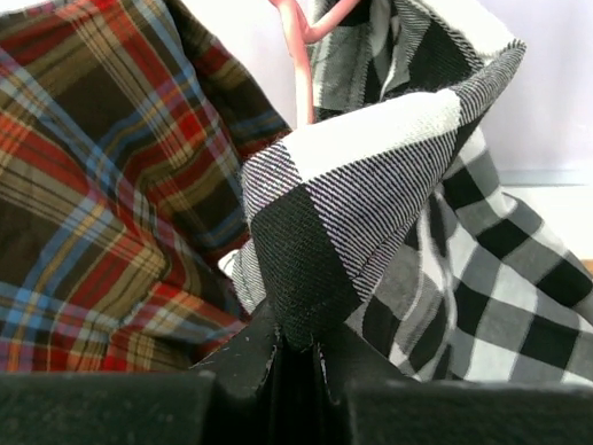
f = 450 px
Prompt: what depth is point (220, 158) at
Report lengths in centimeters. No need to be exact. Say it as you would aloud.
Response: Forty-one centimetres

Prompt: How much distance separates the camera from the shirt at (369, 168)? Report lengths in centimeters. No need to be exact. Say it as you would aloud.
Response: Nine centimetres

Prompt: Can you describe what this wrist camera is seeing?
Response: Patterned cloth fills most of the view, with a red, brown and blue plaid piece on the left and black and white checked fabric in the middle and on the right. A pink piece, possibly part of a hanger, shows at the top. The dark gripper is at the bottom against a pale background.

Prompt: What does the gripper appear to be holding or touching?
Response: It appears to be pinching a fold of black and white checked fabric.

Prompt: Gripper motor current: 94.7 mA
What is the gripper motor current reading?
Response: 94.7 mA

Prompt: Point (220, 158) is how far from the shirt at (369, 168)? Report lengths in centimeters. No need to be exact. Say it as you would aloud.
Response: Thirty-three centimetres

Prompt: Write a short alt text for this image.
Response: Robot gripper among plaid and checked fabrics

